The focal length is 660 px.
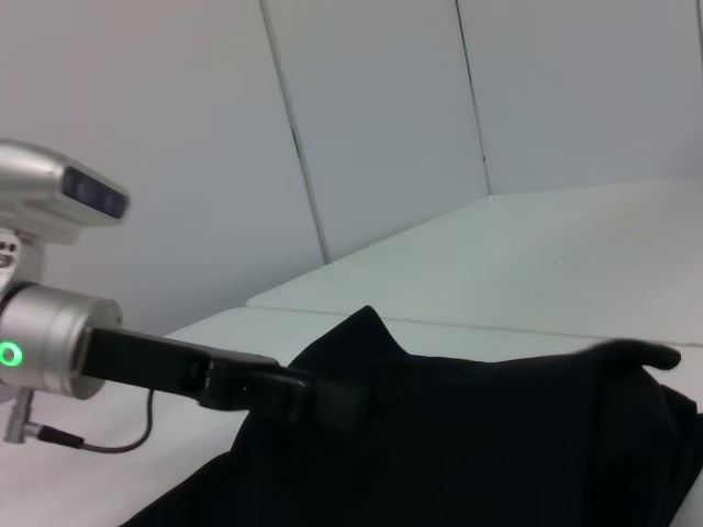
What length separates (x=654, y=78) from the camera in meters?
0.971

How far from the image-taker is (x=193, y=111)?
92.3 cm

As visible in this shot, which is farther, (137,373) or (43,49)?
(43,49)

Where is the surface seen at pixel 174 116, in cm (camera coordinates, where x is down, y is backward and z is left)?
(-20.2, -90.9, 24.9)

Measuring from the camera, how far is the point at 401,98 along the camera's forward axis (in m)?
1.119

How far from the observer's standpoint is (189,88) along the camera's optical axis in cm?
91.7

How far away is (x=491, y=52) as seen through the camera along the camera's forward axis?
114.8 centimetres

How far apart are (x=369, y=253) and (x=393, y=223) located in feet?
0.372

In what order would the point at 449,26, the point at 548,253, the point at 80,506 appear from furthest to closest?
the point at 449,26
the point at 548,253
the point at 80,506

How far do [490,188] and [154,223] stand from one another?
24.96 inches

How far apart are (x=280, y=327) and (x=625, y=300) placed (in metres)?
0.365

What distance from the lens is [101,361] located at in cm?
33.5

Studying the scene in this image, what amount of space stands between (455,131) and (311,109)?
29.8cm

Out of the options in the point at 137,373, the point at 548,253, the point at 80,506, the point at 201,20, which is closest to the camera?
the point at 137,373

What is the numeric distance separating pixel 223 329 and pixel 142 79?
0.354 m

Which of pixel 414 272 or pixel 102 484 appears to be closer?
pixel 102 484

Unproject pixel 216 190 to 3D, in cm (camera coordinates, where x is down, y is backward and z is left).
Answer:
(-10.7, -95.3, 20.1)

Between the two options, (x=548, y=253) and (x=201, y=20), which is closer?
(x=548, y=253)

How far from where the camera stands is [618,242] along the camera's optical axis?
763 millimetres

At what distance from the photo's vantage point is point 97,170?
86.7 centimetres

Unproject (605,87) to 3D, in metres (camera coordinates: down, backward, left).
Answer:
(-0.273, -1.027, -0.379)

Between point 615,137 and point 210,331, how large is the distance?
2.246ft

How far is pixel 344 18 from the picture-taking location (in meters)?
1.041
